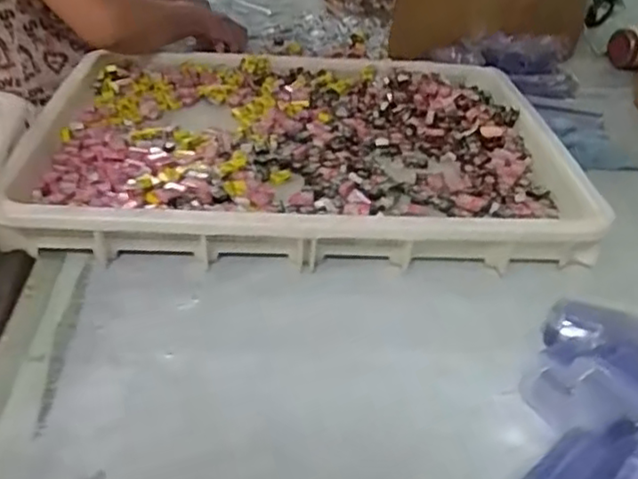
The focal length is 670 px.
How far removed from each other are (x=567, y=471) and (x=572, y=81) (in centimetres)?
84.6

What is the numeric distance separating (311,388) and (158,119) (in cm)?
51.2

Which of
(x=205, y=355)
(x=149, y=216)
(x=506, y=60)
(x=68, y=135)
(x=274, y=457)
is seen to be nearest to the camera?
(x=274, y=457)

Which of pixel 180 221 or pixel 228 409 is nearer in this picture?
pixel 228 409

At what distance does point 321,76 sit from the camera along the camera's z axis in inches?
39.87

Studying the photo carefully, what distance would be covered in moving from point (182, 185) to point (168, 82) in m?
0.270

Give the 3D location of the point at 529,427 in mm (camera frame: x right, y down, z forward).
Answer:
(164, 147, 516)

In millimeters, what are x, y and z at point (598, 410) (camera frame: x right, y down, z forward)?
(202, 124, 480)

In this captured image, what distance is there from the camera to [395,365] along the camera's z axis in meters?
0.581

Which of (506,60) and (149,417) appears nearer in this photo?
(149,417)

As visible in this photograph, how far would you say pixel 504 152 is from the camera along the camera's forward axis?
0.857 m

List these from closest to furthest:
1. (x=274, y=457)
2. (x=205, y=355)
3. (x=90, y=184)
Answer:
1. (x=274, y=457)
2. (x=205, y=355)
3. (x=90, y=184)

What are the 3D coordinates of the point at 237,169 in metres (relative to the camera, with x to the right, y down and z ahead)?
(-0.097, -0.083, 0.793)

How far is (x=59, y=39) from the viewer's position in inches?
39.93

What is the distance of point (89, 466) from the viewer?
46.8 cm

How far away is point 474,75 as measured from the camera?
104.9 cm

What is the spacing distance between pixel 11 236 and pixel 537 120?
68.3 centimetres

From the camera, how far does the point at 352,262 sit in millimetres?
703

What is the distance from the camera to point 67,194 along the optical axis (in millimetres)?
721

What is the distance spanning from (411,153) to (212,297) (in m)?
0.357

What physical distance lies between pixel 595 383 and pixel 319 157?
456 millimetres

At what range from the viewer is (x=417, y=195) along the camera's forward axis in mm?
769
